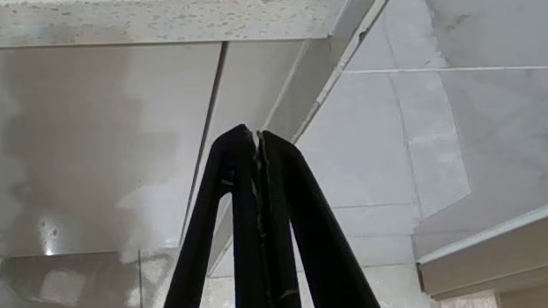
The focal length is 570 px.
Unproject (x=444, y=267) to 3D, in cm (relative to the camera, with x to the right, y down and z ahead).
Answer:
(33.0, 22.2, 115.5)

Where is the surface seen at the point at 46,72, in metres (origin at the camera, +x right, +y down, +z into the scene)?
(-0.154, -0.056, 0.372)

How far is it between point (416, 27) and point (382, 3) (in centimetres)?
4.6

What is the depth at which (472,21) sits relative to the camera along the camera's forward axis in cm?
34.0

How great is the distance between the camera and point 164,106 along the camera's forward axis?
45.6cm

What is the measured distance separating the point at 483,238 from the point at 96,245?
0.667 meters

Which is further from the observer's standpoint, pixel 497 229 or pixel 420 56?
pixel 497 229

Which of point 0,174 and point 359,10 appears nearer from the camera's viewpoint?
point 359,10

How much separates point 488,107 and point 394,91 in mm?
101

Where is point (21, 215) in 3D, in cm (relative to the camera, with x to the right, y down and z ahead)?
(-33.6, 8.1, 72.2)

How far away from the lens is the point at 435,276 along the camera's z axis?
1.200m

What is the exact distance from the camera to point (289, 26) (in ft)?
1.065

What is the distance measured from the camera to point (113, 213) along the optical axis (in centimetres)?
76.1

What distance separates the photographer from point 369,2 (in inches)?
11.70

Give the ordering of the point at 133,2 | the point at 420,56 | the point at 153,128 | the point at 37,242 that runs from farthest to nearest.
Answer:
the point at 37,242 → the point at 153,128 → the point at 420,56 → the point at 133,2

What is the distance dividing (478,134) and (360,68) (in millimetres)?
211

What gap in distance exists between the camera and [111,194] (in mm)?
672

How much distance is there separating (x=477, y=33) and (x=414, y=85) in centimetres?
6.9

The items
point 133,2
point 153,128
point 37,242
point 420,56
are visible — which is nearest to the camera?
point 133,2

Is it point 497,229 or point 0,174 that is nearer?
point 0,174

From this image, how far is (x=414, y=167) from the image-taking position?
2.012 feet

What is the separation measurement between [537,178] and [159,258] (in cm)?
67.2

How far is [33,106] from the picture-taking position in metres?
0.424
